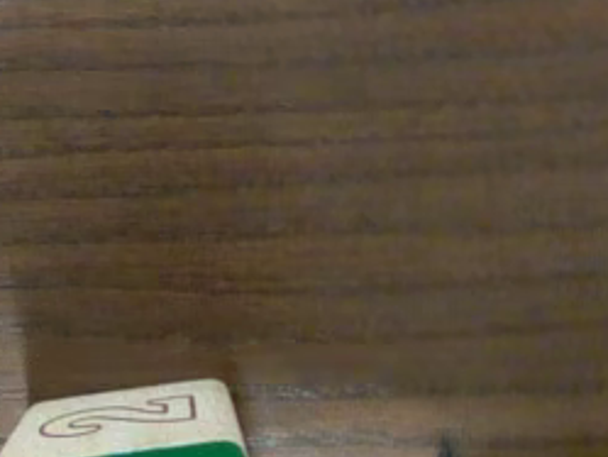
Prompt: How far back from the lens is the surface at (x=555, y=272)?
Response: 12.5cm

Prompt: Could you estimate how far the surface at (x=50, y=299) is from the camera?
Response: 11.2cm

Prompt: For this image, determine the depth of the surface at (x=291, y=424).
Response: 11.9cm

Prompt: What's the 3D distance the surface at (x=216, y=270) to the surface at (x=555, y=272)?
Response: 5.0cm

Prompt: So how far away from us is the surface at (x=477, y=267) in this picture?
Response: 12.3cm

